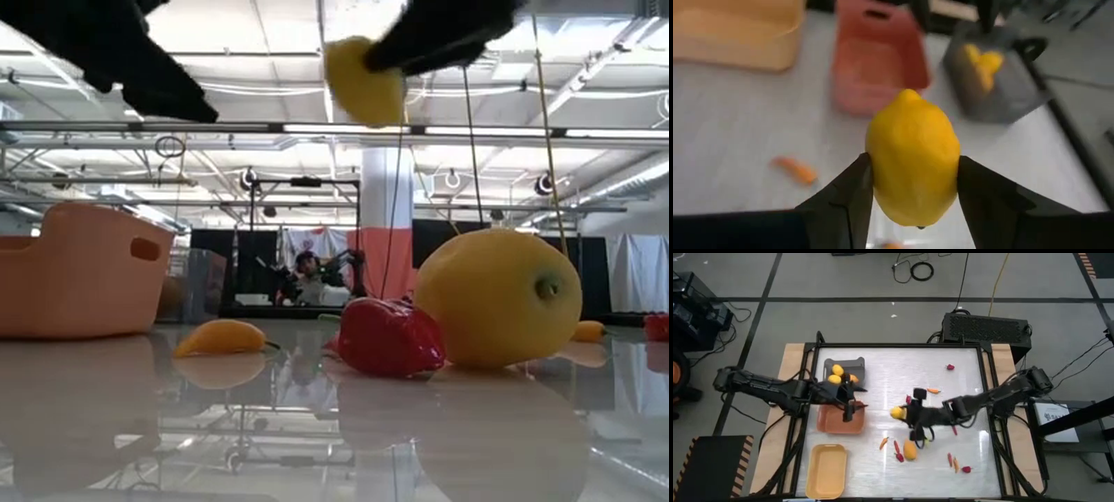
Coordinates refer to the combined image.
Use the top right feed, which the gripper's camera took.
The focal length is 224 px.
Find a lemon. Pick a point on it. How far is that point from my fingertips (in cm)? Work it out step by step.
Where the fingertips would meet: at (915, 164), depth: about 10.9 cm
Lemon: at (912, 158), depth: about 8.7 cm
Forward = object depth - fingertip depth = 8.7 - 10.9 = -2.2 cm
Right of the fingertips: about -0.3 cm
Down from the fingertips: about -0.6 cm
Distance = sqrt(forward^2 + right^2 + down^2) = sqrt((-2.2)^2 + (-0.3)^2 + (-0.6)^2) = 2.3 cm
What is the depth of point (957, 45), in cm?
42.9
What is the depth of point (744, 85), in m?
0.313
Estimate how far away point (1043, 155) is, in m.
0.409
